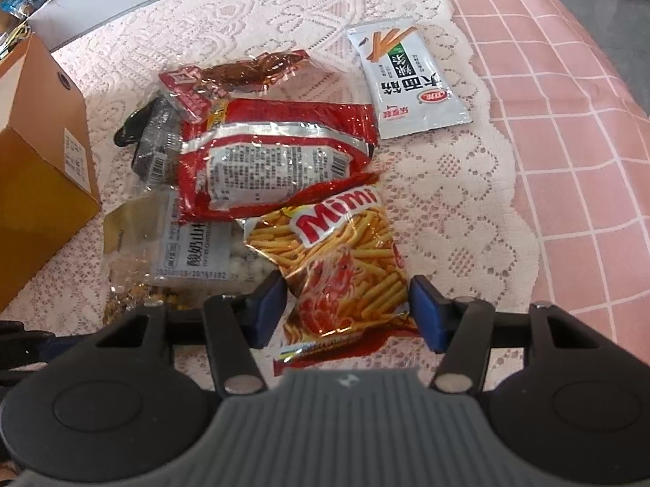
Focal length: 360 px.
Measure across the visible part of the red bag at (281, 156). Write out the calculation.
Real size ≈ 11.3 cm
Opposite edges: (179, 161), (372, 153)
Apparent size = √((372 − 179)² + (161 − 153)²) = 193 px
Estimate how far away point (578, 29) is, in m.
0.277
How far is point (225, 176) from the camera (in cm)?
17.6
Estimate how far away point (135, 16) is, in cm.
42.4
